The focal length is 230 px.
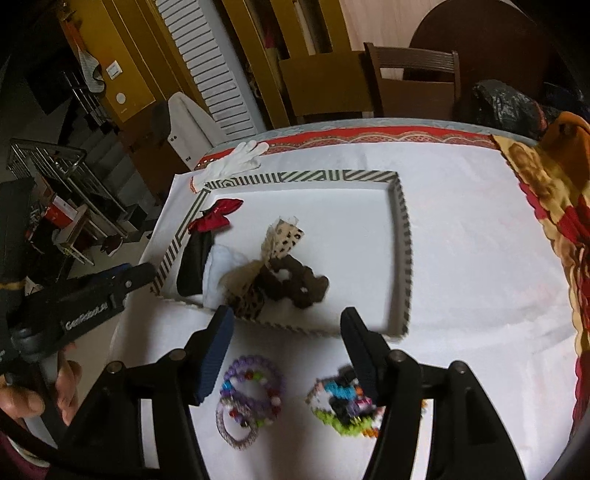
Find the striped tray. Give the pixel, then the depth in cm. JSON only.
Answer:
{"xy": [404, 236], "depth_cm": 23.7}

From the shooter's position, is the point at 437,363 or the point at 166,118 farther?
the point at 166,118

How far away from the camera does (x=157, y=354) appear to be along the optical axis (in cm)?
26.3

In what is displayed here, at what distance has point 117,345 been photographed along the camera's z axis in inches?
11.40

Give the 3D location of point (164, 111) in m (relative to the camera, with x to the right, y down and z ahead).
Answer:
(-0.519, -0.605, 0.731)

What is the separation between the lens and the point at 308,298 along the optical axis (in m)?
0.24

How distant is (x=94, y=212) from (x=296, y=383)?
100.34 inches

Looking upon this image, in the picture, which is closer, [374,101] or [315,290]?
[315,290]

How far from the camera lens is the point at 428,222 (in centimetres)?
26.2

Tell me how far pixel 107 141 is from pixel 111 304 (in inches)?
132.44

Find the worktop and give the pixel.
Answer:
(479, 295)

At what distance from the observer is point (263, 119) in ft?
3.50

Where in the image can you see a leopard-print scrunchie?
[254, 292]

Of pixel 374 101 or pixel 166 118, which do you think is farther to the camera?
pixel 166 118

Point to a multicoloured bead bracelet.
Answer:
(343,406)

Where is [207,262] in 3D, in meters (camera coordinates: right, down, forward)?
(-0.099, 0.013, 0.278)

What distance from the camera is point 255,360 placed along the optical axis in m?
0.23

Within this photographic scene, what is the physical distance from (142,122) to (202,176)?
697 mm

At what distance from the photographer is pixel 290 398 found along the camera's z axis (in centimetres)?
19.7

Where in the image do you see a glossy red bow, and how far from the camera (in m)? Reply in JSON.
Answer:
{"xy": [218, 214], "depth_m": 0.318}

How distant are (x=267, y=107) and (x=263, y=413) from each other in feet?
3.54

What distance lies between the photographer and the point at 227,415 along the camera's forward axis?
0.20 metres

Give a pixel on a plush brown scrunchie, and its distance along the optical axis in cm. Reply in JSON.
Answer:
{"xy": [299, 284], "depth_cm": 24.5}
